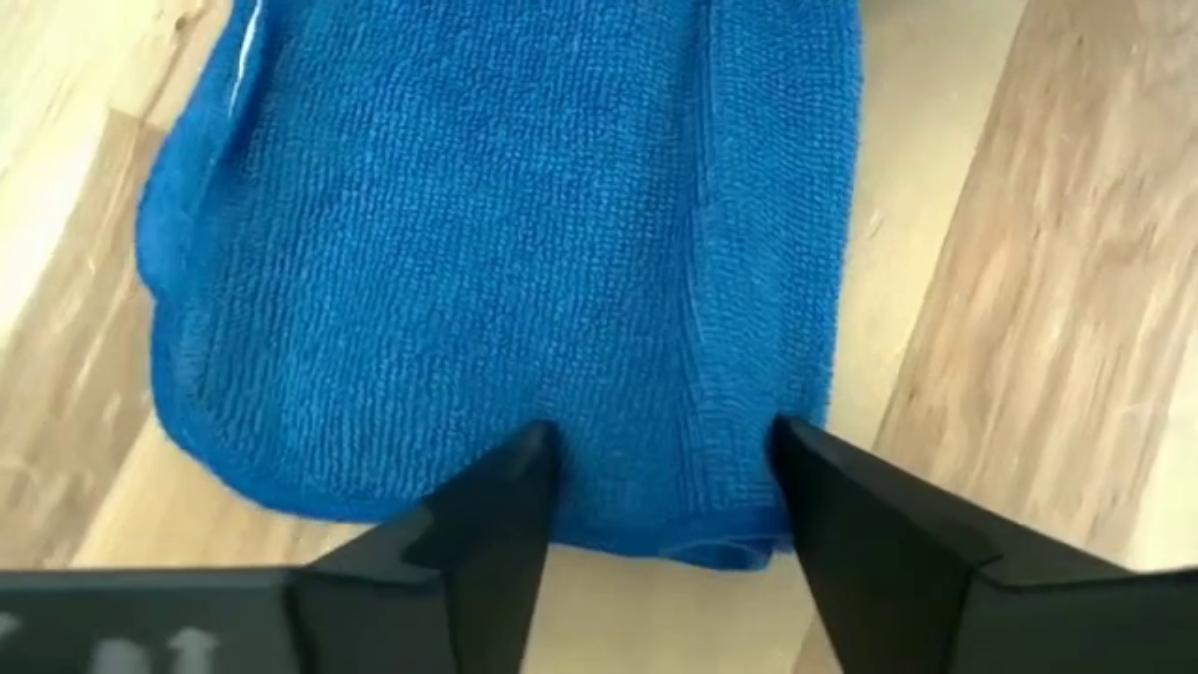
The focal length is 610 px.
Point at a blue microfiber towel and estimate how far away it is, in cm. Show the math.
Location: (493, 223)
Opposite edges: (141, 213), (837, 290)
Span in the image = √((837 − 141)² + (290 − 213)²) = 700 px
True span ≈ 12.7 cm
Depth = focal length × true span ÷ span in the image = 610 × 12.7 ÷ 700 = 11.1 cm
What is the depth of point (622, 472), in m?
0.10
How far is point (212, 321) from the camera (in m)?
0.11
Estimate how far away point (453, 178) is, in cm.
11.1
